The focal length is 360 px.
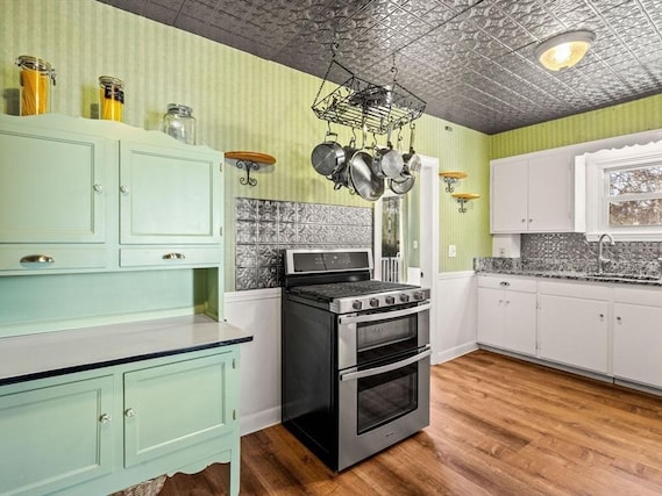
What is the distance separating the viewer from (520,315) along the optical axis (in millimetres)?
3678

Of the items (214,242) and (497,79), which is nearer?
(214,242)

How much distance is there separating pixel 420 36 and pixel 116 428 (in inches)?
102

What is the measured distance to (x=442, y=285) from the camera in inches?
148

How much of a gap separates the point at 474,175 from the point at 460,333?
1.83m

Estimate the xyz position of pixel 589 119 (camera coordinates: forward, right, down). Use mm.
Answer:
(3546, 2592, -1297)

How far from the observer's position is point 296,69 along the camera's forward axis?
8.60 ft

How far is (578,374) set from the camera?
10.9 ft

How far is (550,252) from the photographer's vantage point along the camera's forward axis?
13.0ft

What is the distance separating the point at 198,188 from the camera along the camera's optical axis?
1.91 meters

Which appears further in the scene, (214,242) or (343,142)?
(343,142)

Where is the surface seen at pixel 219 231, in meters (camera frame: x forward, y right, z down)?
(1.99, -0.62, -0.09)

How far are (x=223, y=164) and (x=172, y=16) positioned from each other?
0.86 meters

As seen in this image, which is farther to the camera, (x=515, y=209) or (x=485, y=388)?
(x=515, y=209)

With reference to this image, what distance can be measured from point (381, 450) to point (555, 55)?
2.63 metres

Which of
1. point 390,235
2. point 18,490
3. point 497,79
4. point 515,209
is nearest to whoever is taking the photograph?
point 18,490

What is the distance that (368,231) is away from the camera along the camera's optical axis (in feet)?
10.1

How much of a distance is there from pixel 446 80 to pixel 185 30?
1.91m

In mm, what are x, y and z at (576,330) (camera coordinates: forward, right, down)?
(3267, 2269, 763)

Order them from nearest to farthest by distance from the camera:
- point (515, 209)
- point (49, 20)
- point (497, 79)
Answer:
point (49, 20) → point (497, 79) → point (515, 209)

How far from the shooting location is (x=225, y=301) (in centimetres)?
229

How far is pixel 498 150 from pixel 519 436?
3198 millimetres

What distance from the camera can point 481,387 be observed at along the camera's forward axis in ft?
10.2
